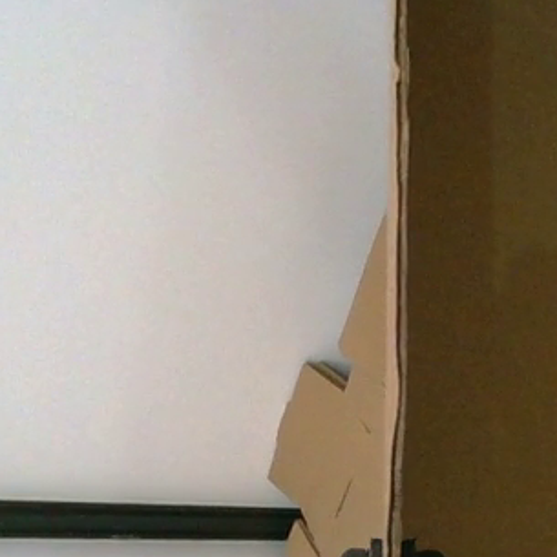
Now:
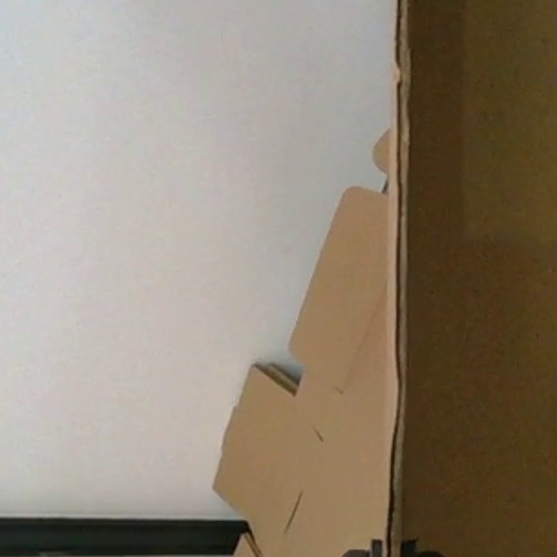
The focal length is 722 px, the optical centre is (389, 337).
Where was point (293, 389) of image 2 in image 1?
[342, 385]
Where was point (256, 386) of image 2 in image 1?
[308, 382]
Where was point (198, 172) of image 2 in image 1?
[255, 187]
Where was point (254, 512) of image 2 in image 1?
[307, 500]
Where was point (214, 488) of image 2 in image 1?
[269, 478]
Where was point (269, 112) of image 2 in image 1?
[319, 131]
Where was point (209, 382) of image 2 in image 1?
[264, 379]
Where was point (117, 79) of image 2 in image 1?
[185, 106]
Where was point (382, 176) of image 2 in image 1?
hidden
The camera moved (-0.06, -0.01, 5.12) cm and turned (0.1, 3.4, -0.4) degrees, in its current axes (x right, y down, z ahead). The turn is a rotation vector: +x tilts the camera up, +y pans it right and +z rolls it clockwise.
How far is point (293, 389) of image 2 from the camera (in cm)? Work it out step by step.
In image 1: (342, 385)
Lens distortion: small
With the camera's turn undone = (342, 385) rotated by (-0.1, -3.4, 0.4) degrees = (298, 386)
Shift in x = 298 − 293 = 5 px, too small to triangulate
Depth ≈ 69.8 cm
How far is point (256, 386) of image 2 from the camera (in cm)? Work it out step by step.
In image 1: (308, 382)
Lens distortion: small
With the camera's turn undone = (308, 382) rotated by (-0.1, -3.4, 0.4) degrees = (264, 383)
Shift in x = 264 − 256 = 8 px, too small to triangulate
Depth ≈ 71.3 cm
